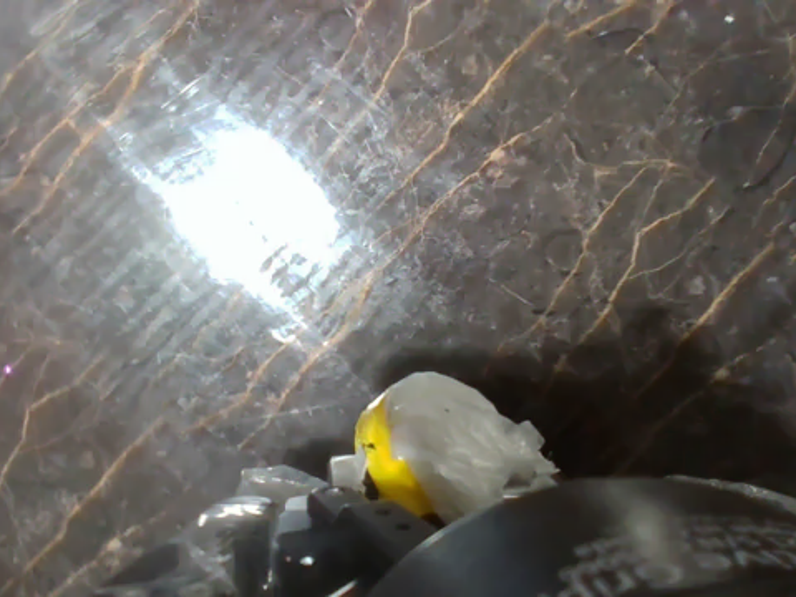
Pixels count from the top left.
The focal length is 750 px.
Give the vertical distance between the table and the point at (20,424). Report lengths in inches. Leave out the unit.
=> 0.0
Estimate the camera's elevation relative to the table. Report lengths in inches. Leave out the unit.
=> 14.1
